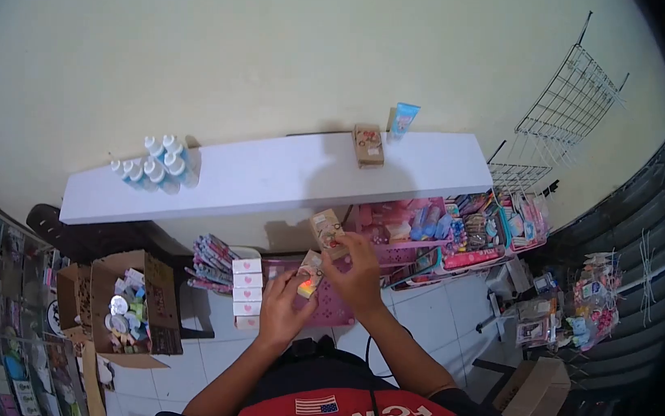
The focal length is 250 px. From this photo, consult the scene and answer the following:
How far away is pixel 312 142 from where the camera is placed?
1.688 feet

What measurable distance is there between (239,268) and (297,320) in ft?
0.642

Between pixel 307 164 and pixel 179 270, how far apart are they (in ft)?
4.193

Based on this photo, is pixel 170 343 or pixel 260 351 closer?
pixel 260 351

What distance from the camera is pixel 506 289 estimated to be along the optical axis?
1.363 metres

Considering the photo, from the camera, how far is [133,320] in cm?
64.5

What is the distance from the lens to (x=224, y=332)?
3.916 feet

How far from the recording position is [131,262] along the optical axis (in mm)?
815

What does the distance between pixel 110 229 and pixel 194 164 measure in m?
0.736

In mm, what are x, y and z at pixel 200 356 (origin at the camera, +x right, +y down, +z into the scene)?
(-706, 841, 1076)

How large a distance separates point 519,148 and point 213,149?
3.015 feet

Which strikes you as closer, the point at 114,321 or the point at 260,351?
the point at 260,351

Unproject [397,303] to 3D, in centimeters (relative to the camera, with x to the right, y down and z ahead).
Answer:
(40.8, 58.5, 142.9)

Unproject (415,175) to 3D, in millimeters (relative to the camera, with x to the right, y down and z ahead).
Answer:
(175, -67, 504)

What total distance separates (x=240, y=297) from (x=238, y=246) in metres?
0.716

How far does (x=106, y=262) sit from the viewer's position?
0.691 metres

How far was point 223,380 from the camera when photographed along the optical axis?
32.7 cm

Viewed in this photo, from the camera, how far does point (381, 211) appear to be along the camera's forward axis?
0.713 meters

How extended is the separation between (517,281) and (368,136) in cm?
158.6

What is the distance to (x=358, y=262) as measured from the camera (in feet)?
1.321
